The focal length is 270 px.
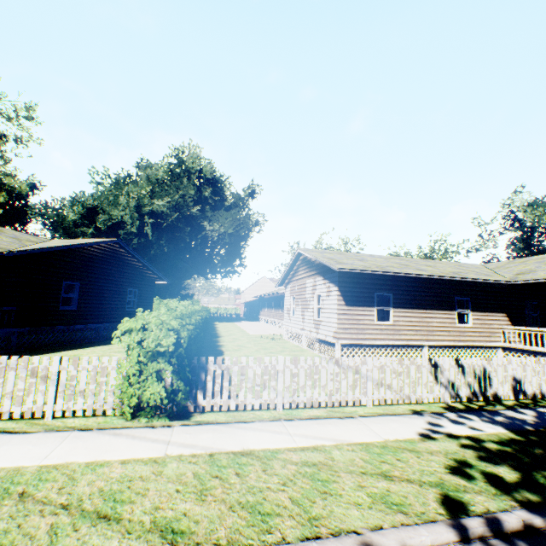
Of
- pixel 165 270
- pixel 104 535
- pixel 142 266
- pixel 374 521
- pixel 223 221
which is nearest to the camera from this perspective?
pixel 104 535

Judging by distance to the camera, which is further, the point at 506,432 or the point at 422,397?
the point at 422,397

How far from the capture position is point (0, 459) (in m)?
4.11

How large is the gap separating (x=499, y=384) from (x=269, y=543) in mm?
8877

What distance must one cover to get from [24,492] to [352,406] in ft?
21.6

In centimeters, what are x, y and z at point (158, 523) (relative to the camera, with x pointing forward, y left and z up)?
(303, 127, -277)

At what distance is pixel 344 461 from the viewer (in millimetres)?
4438

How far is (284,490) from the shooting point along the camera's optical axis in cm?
367

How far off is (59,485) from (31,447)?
4.83 feet

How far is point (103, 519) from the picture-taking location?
3.04 meters

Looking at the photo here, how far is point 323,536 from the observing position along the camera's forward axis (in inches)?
116

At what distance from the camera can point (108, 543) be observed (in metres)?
2.74

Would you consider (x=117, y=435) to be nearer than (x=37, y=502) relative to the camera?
No

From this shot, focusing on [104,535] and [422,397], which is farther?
[422,397]

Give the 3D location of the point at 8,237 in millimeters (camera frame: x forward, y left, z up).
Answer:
(14961, 14470, 1940)

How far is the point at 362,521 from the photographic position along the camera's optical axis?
3.17 m

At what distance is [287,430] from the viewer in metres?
5.50

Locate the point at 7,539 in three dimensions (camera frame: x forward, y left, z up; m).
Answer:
(2.74, 2.67, -2.68)

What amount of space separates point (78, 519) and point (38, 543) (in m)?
0.36

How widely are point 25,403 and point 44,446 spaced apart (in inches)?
119

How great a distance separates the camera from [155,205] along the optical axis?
34219 mm

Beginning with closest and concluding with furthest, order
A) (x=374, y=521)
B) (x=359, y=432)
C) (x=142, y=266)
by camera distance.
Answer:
1. (x=374, y=521)
2. (x=359, y=432)
3. (x=142, y=266)

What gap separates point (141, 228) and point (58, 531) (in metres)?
39.1
